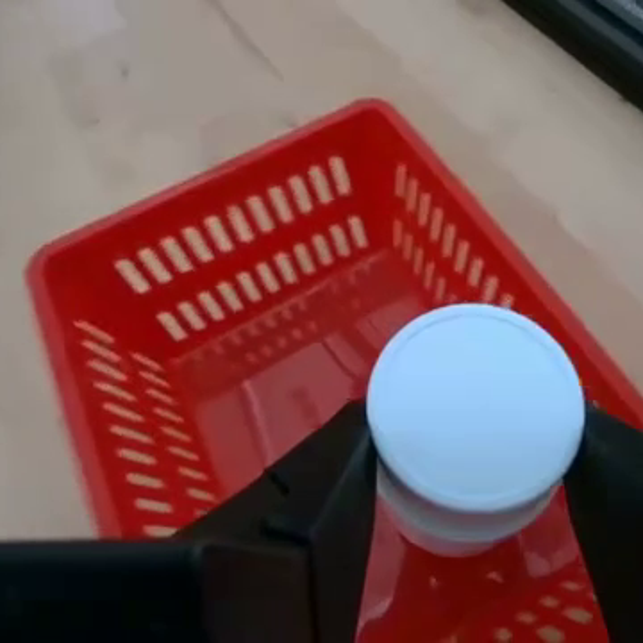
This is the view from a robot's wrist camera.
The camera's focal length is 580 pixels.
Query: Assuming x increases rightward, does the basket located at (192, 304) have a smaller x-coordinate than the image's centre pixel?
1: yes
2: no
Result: 1
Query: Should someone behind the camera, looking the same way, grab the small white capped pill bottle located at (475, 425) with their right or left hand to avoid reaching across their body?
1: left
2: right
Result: 2
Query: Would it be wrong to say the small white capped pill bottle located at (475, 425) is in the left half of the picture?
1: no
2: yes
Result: 2
